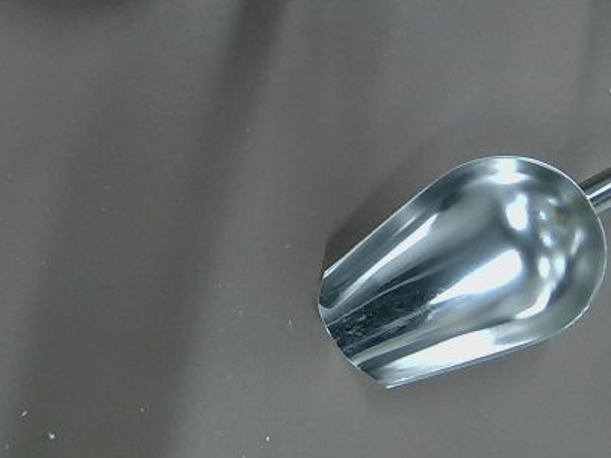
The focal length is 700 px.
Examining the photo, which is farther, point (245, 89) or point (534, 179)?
point (245, 89)

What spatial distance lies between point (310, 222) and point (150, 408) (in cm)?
13.5

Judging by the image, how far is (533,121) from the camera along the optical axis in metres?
0.402

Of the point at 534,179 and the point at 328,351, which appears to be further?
the point at 328,351

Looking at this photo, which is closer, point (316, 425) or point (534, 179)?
point (534, 179)

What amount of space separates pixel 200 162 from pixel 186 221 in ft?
0.111

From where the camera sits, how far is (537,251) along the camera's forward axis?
37.2cm

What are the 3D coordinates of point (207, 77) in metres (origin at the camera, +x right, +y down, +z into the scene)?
(-0.055, -0.085, 0.388)

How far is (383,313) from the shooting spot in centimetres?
38.2

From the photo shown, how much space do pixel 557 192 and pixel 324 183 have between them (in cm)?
12.0

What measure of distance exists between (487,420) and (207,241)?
0.183 m

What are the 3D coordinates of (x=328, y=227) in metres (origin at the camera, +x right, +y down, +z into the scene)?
(0.013, -0.001, 0.394)

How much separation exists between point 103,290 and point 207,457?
0.107 meters

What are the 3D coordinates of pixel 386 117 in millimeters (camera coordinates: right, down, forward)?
(46, -63, 395)

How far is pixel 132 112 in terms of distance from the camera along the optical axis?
0.385 metres

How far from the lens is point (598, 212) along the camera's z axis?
367 mm

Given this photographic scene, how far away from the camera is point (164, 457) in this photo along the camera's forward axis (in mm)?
387

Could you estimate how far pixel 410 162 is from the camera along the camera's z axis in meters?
0.397

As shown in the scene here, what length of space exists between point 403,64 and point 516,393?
0.636 feet

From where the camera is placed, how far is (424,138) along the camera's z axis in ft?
1.303

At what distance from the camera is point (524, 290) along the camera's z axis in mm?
373
